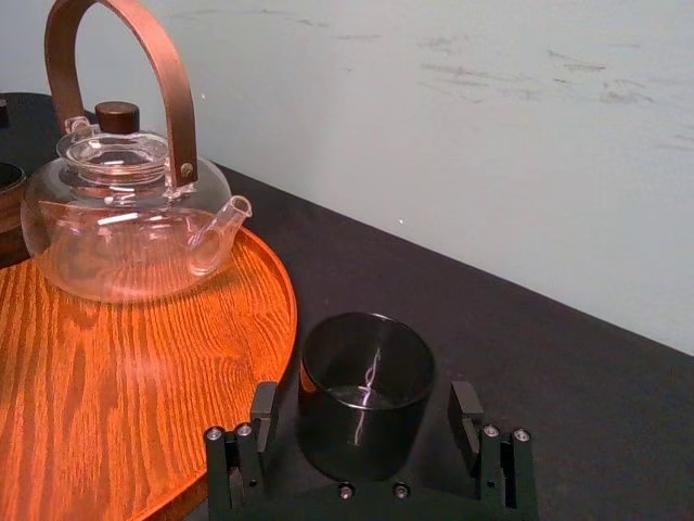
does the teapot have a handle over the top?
yes, it does
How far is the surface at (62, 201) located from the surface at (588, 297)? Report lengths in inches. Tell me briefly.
Just about 15.8 inches.
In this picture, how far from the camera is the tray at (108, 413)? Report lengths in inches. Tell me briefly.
8.7 inches or so.
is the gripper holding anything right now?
the open gripper has a dark cup between its jaws but doesn't look like it's gripping it yet.
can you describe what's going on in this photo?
a black gripper is reaching around a dark, shiny cup on a black surface. to the left, a clear glass teapot with a brown handle sits on a round orange-brown wooden tray, and there's a pale, scuffed wall behind.
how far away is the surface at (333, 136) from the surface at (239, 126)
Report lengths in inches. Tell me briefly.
It comes to 5.5 inches.
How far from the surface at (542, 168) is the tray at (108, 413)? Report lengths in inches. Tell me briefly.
Roughly 13.6 inches in a straight line.
